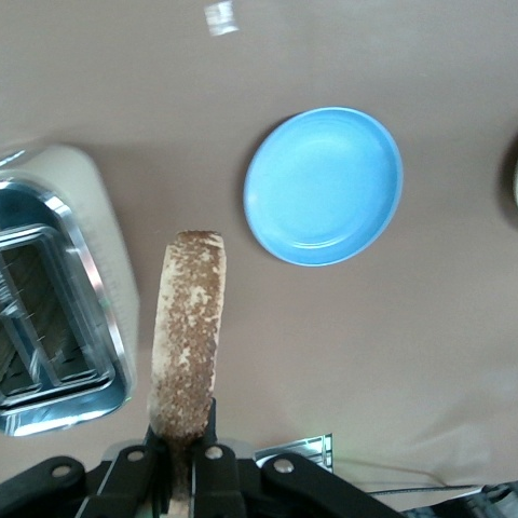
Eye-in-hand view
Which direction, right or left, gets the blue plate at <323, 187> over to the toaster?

Left

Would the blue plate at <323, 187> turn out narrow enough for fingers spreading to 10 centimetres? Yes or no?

No

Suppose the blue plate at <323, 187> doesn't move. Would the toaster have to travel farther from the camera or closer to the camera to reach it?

Farther

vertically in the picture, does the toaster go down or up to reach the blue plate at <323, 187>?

Up

